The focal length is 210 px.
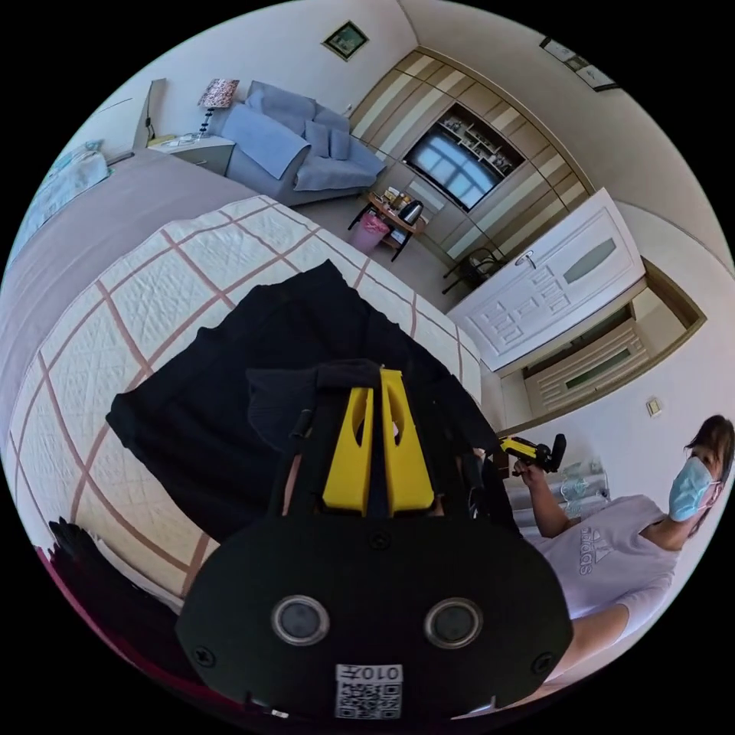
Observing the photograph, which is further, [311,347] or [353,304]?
[353,304]

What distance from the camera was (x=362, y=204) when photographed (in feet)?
8.156

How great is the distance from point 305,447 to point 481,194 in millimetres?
3831

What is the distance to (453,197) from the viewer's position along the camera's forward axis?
7.894ft

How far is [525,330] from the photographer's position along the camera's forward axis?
182.8 centimetres

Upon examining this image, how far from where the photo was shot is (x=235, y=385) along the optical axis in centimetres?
26.5

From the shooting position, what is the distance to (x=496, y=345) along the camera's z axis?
2.078m

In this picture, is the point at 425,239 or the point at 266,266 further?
the point at 425,239

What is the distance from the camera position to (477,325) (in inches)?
79.12

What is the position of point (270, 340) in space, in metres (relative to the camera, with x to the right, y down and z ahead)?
(-0.158, -0.055, 0.316)

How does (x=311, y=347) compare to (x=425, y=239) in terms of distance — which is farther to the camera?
(x=425, y=239)

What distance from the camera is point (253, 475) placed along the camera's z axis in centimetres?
23.9

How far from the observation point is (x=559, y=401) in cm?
244.2

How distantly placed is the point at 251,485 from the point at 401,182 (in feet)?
12.323

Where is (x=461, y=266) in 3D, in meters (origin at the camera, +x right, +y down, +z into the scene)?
(1.229, -1.472, 2.543)

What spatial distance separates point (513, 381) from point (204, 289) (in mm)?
3411

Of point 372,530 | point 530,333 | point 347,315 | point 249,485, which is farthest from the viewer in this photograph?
point 530,333

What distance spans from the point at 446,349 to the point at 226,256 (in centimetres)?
63.8

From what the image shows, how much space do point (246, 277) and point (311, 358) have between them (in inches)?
9.17

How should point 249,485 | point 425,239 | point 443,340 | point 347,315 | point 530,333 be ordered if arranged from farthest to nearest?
point 425,239, point 530,333, point 443,340, point 347,315, point 249,485

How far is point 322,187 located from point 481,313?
1.891 meters

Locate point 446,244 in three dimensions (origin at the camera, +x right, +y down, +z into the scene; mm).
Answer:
(1223, -2088, 2953)

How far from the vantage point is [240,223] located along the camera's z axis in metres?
0.422
